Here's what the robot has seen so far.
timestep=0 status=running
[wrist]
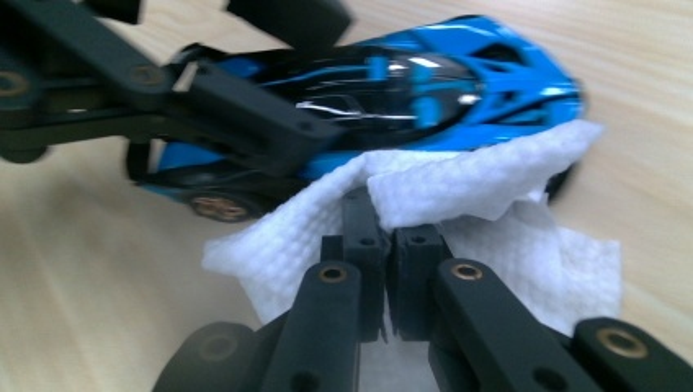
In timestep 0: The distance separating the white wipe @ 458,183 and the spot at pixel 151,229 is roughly 12 centimetres.
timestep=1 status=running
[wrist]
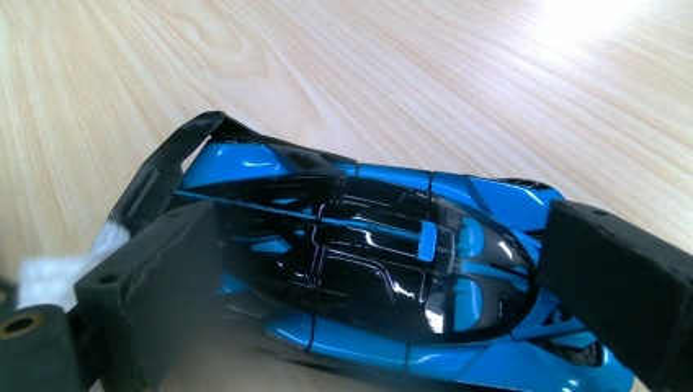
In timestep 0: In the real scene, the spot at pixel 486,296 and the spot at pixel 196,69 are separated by 7 centimetres, point to point.
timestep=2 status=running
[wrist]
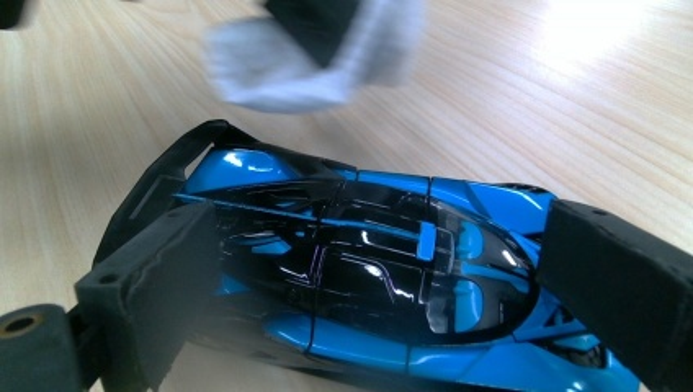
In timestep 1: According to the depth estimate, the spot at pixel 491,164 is 15 centimetres from the camera.
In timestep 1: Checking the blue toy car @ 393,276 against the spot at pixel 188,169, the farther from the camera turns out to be the spot at pixel 188,169.
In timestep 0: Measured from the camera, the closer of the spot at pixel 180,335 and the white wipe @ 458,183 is the white wipe @ 458,183.
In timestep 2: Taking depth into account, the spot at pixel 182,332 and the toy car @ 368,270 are 4 centimetres apart.
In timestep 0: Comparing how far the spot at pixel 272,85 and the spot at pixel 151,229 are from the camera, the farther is the spot at pixel 151,229.
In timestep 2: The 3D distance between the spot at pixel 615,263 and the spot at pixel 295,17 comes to 10 centimetres.
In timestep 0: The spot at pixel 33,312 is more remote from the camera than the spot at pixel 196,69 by 5 centimetres.
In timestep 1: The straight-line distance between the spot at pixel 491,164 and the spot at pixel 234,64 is 14 centimetres.
